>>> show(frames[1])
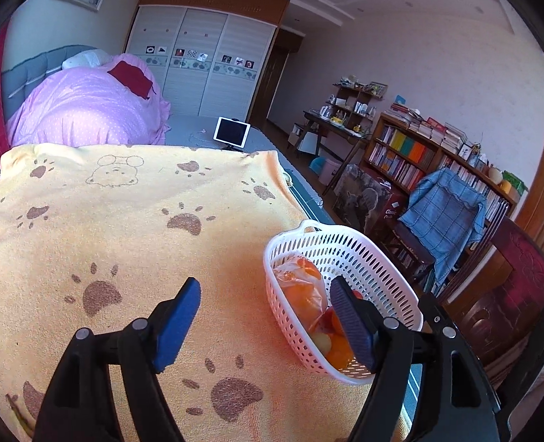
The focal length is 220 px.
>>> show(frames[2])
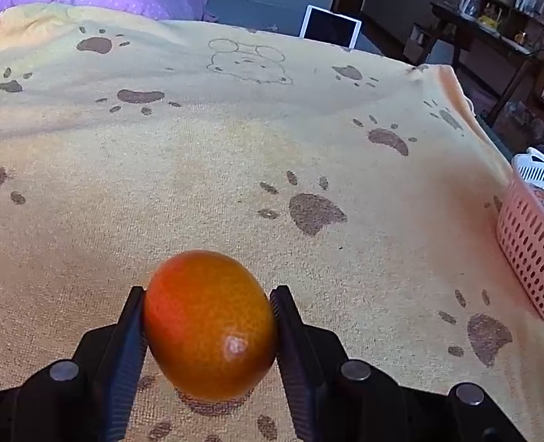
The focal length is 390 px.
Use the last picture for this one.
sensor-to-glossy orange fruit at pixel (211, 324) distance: 9.5 cm.
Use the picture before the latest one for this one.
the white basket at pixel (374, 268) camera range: 25.8 cm.
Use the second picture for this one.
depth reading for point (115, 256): 20.7 cm.
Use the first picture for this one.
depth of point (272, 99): 506.0 cm.
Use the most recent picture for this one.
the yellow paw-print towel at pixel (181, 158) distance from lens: 27.7 cm.
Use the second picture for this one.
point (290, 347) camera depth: 9.7 cm.
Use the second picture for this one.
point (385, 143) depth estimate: 37.1 cm.
